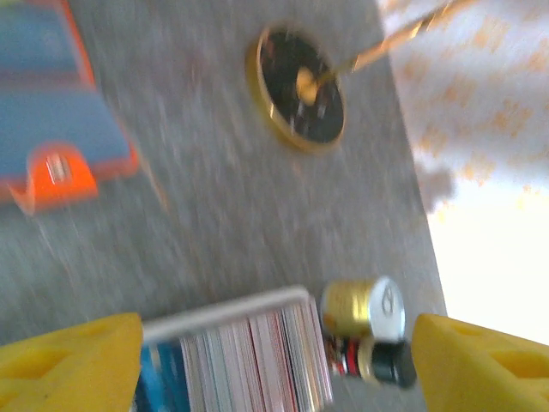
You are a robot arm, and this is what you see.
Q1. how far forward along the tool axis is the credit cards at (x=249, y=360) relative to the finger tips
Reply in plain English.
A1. The approach-axis offset between the TCP and the credit cards at (x=249, y=360) is 3.6 inches.

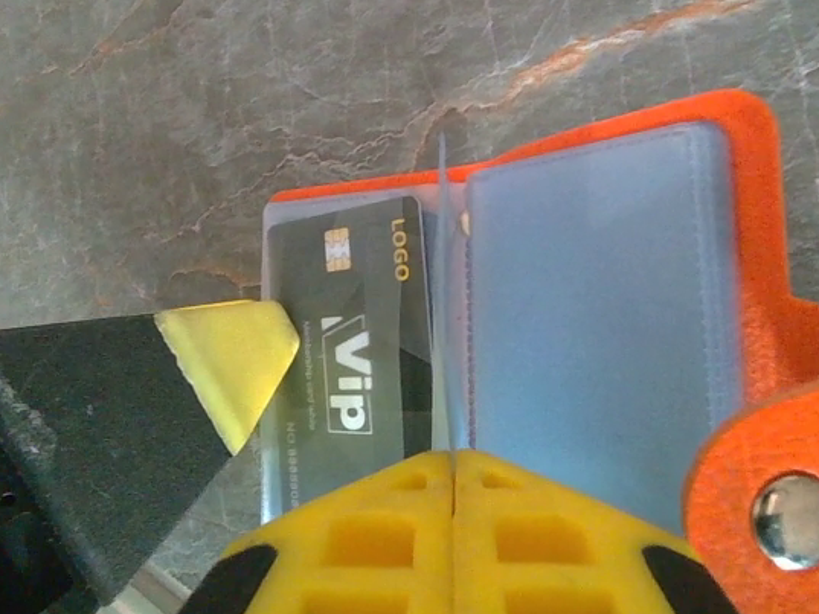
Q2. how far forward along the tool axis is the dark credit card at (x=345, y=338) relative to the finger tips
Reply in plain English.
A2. The approach-axis offset between the TCP and the dark credit card at (x=345, y=338) is 2.3 inches.

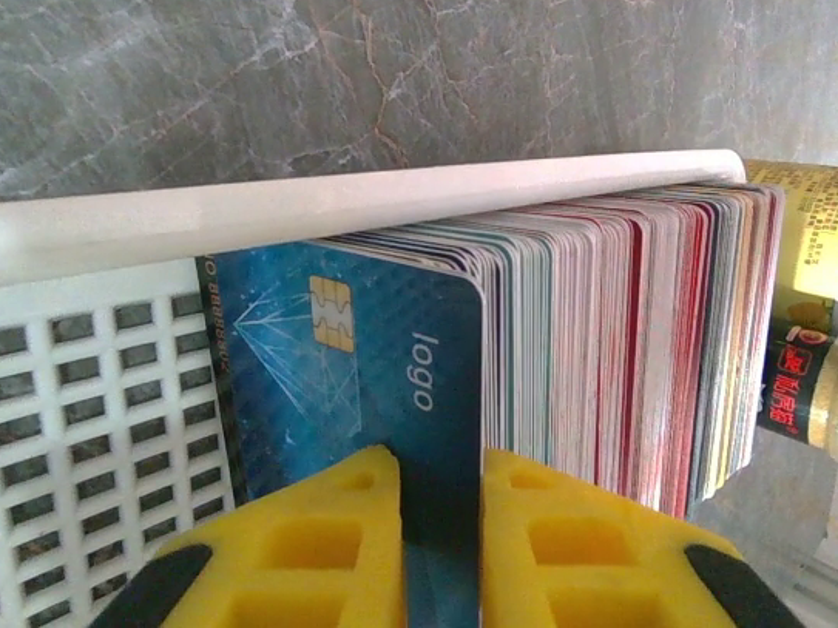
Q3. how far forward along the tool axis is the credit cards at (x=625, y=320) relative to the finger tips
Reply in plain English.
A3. The approach-axis offset between the TCP and the credit cards at (x=625, y=320) is 1.1 inches.

